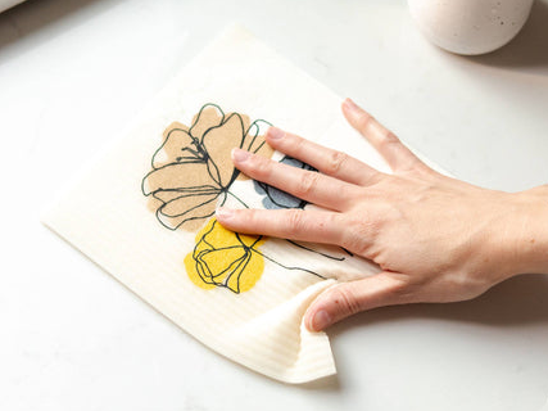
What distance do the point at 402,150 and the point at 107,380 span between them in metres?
0.30

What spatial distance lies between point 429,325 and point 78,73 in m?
0.38

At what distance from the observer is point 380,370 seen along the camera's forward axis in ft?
1.90

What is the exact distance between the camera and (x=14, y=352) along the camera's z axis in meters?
0.60

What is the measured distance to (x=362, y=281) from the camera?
586mm

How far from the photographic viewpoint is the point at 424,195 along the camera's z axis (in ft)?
1.95

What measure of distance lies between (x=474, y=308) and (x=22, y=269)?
1.20 feet

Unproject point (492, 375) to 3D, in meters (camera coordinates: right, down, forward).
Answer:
(0.17, 0.13, 0.58)

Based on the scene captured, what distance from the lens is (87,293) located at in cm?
61

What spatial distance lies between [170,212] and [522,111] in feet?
1.07

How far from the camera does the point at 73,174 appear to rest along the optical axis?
25.3 inches

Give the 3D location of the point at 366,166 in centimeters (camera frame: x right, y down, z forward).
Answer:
(8, -3, 62)

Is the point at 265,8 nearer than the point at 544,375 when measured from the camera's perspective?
No

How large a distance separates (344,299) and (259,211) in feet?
0.33

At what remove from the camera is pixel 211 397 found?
577 mm

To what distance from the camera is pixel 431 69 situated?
0.68m

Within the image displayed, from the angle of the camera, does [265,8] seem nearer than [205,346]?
No

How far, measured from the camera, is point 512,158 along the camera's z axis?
0.64 meters

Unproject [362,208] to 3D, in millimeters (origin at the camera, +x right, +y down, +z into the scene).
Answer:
(72, 2, 599)

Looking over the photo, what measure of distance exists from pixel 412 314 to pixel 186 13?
0.35 meters
